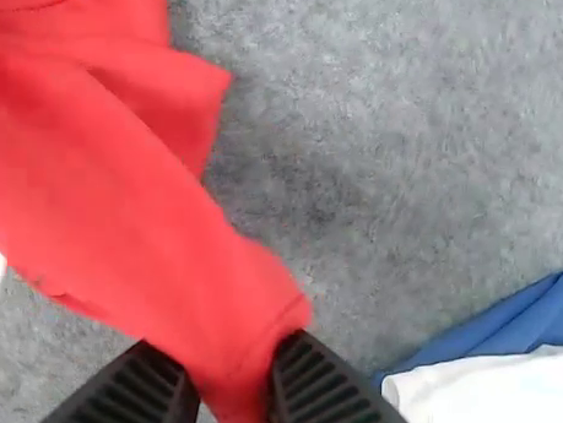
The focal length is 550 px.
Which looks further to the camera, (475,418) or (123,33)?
(475,418)

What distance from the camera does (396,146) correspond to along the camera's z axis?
1.086 ft

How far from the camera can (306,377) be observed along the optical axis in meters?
0.11

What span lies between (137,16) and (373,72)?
0.14 m

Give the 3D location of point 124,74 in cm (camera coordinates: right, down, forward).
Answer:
(-6.6, -5.8, 23.5)

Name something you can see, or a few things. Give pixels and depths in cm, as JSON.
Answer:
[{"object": "blue shirt", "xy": [508, 325], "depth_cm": 33.1}]

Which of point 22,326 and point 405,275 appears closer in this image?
point 22,326

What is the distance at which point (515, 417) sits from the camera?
30.7cm

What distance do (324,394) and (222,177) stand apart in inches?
8.36

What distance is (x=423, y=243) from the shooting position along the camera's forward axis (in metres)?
0.33

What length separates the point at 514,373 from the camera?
1.010 ft

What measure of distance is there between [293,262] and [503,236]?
0.14 metres

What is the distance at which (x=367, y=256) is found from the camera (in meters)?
0.32

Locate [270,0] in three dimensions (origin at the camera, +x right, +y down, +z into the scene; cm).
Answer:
(-0.6, -11.8, 31.4)

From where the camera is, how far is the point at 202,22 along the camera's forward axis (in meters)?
0.30

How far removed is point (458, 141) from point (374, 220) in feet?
0.24

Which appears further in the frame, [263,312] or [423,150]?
[423,150]

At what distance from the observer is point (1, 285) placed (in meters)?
0.27
